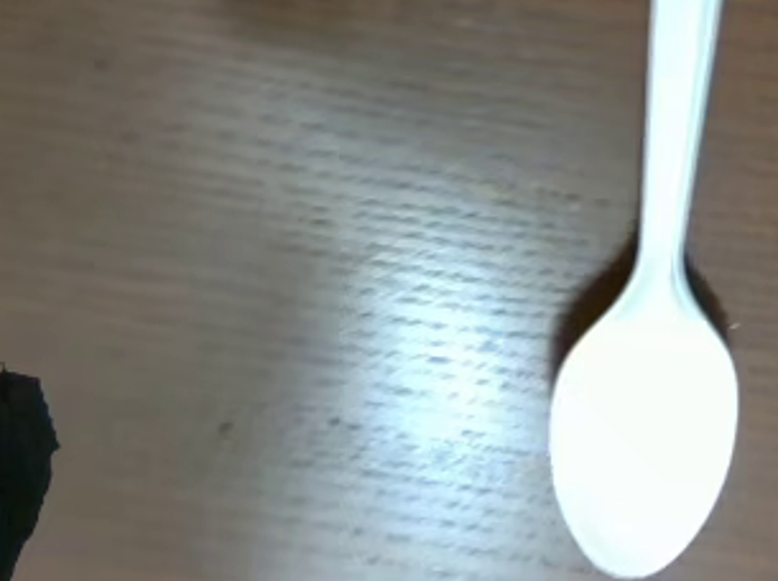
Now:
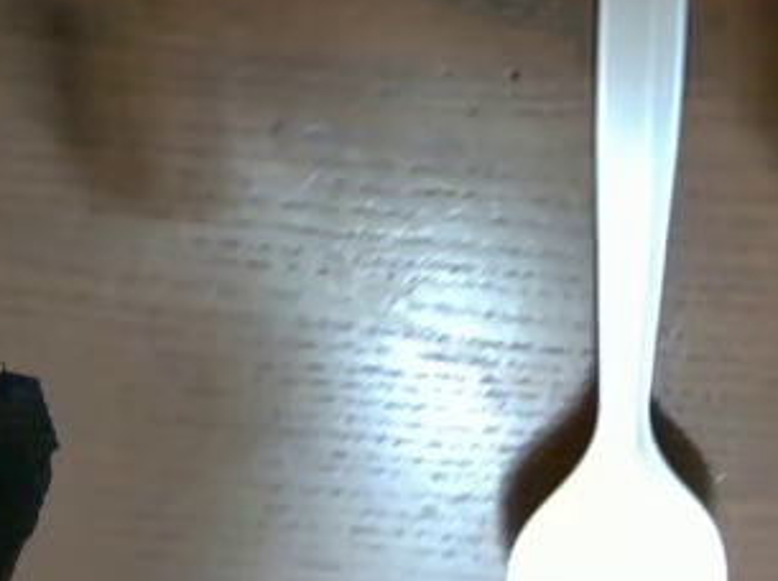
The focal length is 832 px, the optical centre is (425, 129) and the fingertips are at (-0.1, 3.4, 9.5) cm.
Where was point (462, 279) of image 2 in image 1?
[534, 135]
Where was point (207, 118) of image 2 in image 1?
out of view
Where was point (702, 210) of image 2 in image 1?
[730, 86]
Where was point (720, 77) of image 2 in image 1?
out of view
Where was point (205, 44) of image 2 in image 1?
out of view
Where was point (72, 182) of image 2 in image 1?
[229, 33]
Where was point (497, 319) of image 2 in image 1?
[558, 172]
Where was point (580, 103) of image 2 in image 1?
out of view
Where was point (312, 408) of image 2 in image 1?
[402, 243]
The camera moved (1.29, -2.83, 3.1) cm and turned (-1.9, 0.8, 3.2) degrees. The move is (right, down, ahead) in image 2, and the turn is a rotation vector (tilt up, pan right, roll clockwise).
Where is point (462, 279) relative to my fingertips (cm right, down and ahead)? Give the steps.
Match in image 1: (534, 135)
Lens distortion: small
With the camera's turn undone = (534, 135) rotated by (1.9, -0.8, -3.2) degrees = (522, 102)
Parallax in y = 102 − 279 = -177 px
Pixels from centre = 102 − 129 = -27 px
Depth = (focal length × move down − pixels from centre × move ahead) ÷ parallax = (832 × (-2.83) − (-27) × 3.1) ÷ (-177) = (-2354.56 − (-83.7)) ÷ (-177) = -2270.86 ÷ (-177) = 12.8 cm
Right of the camera = (x − centre x) × depth ÷ focal length = (462 − 425) × 12.8 ÷ 832 = 0.6 cm
Down from the camera = (y − centre y) × depth ÷ focal length = (279 − 129) × 12.8 ÷ 832 = 2.3 cm
Offset = (right, down, depth) − fingertips = (0.6, 2.3, 12.8) − (-0.1, 3.4, 9.5) = (0.7, -1.1, 3.3) cm
Between the fingers? no
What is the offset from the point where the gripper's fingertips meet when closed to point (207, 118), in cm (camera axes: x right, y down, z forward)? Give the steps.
Match in image 1: out of view, so can't triangulate
Depth by eye ≈ 11.7 cm
Right of the camera = (x − centre x) × depth ÷ focal length = (207 − 425) × 11.7 ÷ 832 = -3.1 cm
Down from the camera = (y − centre y) × depth ÷ focal length = (118 − 129) × 11.7 ÷ 832 = -0.2 cm
Offset = (right, down, depth) − fingertips = (-3.1, -0.2, 11.7) − (-0.1, 3.4, 9.5) = (-3.0, -3.6, 2.2) cm
Between the fingers? no
